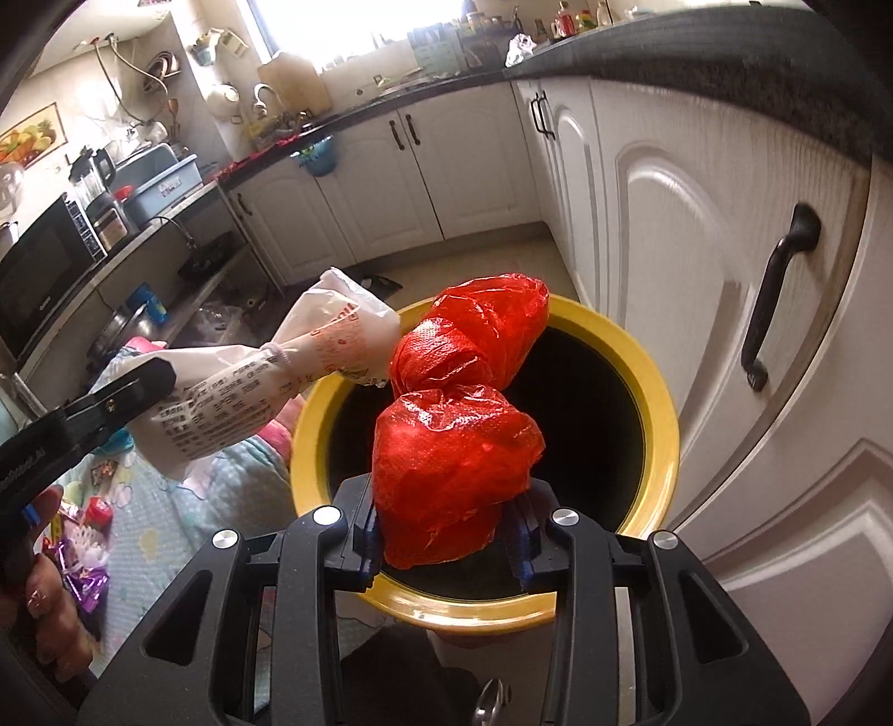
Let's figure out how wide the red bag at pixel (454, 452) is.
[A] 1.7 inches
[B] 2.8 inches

A

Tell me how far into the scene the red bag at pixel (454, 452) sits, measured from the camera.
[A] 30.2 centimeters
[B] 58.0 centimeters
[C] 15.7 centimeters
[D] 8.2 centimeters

D

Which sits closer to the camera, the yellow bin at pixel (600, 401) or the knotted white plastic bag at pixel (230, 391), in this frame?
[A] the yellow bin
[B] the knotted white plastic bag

B

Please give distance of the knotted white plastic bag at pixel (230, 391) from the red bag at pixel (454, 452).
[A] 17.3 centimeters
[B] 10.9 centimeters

B

